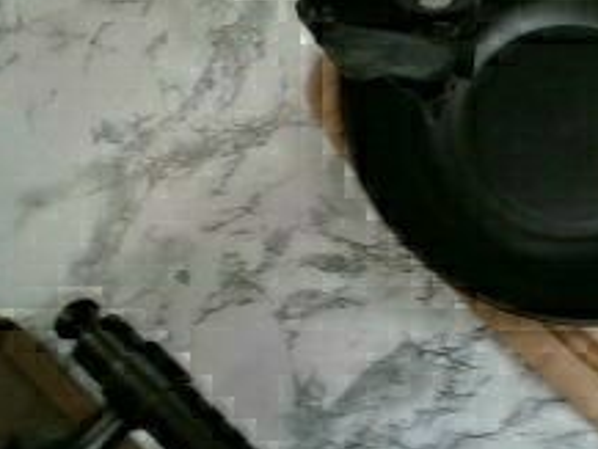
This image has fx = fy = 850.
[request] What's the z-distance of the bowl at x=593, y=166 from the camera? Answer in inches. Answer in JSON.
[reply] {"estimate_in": 13.3}
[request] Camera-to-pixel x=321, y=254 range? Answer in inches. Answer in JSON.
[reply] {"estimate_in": 14.9}
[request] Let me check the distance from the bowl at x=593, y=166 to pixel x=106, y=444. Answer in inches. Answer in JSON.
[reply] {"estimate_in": 8.4}
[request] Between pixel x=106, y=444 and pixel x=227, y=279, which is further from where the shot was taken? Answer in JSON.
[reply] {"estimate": "pixel x=227, y=279"}
